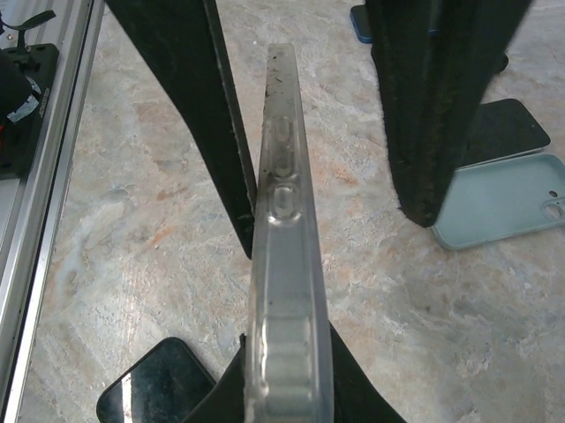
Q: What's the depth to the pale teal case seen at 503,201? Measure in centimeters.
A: 32.1
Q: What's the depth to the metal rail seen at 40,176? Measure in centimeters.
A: 34.9
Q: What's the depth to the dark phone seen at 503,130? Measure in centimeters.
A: 35.2
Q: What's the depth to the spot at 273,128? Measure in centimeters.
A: 8.7
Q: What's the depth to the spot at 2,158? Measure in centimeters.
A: 35.1
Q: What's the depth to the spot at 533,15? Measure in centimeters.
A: 45.4
